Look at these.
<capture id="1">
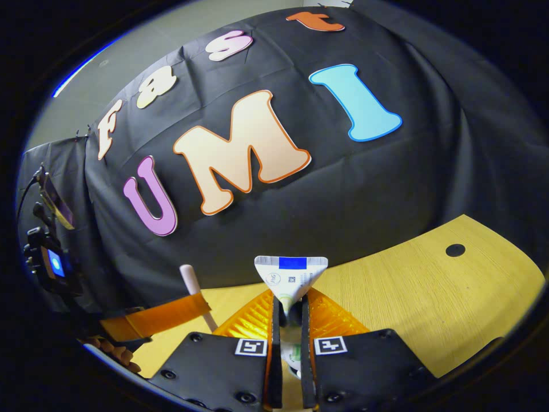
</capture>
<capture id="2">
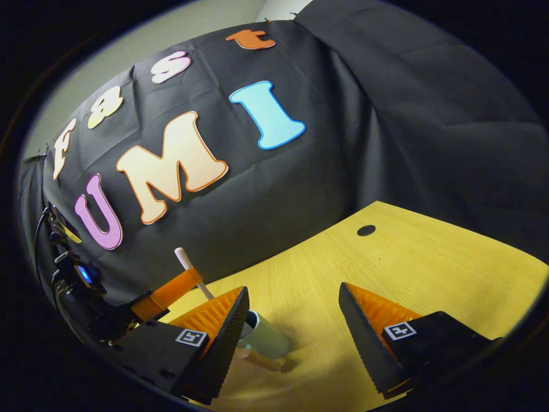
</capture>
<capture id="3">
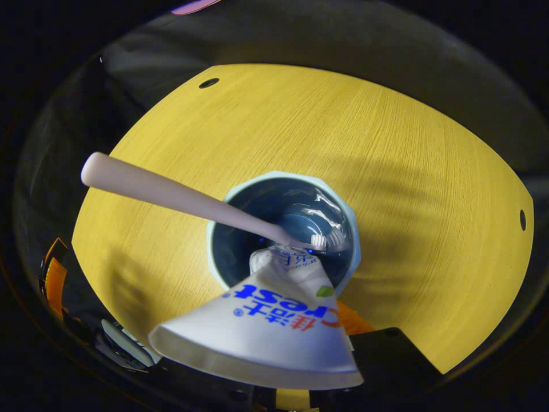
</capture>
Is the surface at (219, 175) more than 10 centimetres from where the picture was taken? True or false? true
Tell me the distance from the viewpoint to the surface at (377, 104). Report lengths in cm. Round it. 21 centimetres
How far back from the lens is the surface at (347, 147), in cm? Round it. 20 centimetres
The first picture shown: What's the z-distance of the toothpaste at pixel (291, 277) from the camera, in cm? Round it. 11 centimetres
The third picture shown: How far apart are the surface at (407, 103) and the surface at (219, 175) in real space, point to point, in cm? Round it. 33 centimetres
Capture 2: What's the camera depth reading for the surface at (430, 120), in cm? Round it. 37 centimetres
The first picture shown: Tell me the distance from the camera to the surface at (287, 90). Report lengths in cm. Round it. 47 centimetres
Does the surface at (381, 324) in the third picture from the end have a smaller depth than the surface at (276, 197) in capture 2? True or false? true
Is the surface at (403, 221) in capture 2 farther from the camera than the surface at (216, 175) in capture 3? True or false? true
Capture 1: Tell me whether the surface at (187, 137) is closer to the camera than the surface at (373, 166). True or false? false
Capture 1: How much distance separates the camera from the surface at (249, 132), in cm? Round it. 50 centimetres
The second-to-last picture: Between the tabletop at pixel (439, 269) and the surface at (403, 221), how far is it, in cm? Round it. 20 centimetres
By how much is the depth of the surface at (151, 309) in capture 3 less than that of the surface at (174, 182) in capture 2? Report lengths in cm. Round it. 37 centimetres
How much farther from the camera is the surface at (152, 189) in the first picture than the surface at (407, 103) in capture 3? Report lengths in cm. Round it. 35 centimetres
